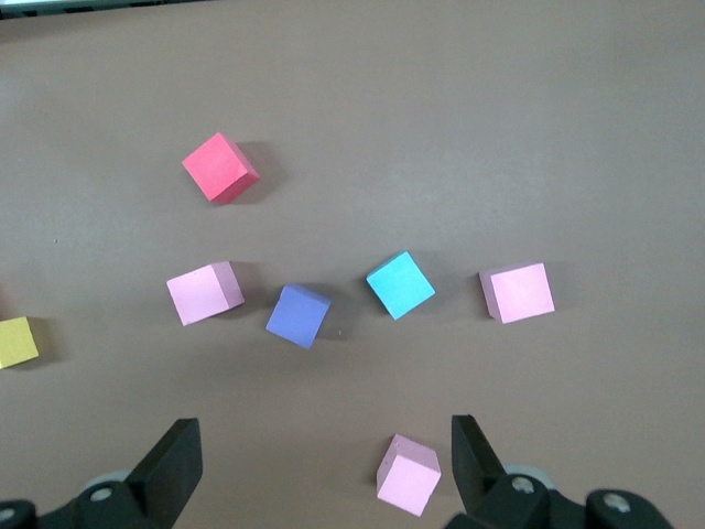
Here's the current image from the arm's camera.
**Which image half, left or right, should the arm drop a lid in so it is on the other side from the pink block located at (218,165)?**
Right

**Would cropping away the right half of this picture keep the pink block located at (218,165) in view?**
Yes

**Pushed sideways the short way to the frame's border, which border does the plain pale pink foam cube located at (204,292) hit, right or left?**
Left

**Turn the image upside down: which of the pink block located at (218,165) or the plain pale pink foam cube located at (204,292) would now appear higher?**
The plain pale pink foam cube

